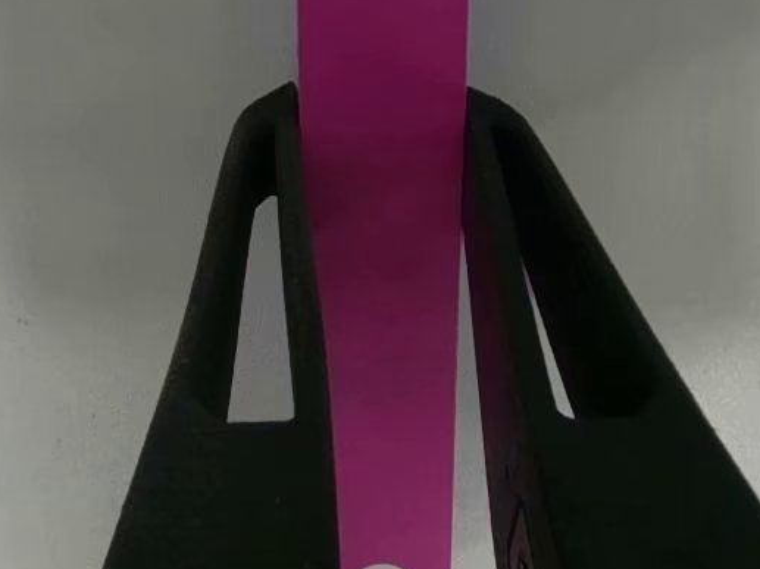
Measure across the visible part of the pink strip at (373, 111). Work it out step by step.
Real span ≈ 1.9 cm
Edge pixels: (300, 111), (465, 111)
Span in pixels = 465 - 300 = 165 px
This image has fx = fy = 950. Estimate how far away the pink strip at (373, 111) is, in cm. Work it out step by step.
Depth = focal length * real span / span in pixels = 950 * 1.9 / 165 = 10.9 cm
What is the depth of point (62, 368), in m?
0.142
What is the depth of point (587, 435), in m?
0.077
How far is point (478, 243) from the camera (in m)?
0.104
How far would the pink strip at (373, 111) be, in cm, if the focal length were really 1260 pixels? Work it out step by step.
Depth = focal length * real span / span in pixels = 1260 * 1.9 / 165 = 14.5 cm
